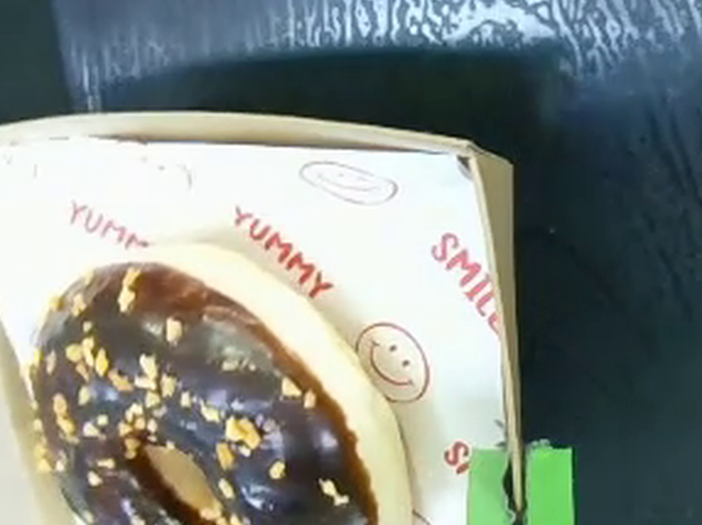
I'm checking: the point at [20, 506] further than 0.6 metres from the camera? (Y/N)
N

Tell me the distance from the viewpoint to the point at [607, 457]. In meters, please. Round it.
0.21 metres.

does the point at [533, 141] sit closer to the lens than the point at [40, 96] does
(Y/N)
Y

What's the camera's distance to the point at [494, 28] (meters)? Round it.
Estimated at 0.18 metres.

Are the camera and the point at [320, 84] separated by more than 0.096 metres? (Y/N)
Y

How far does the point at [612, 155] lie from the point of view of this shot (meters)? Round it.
It's 0.18 metres away.

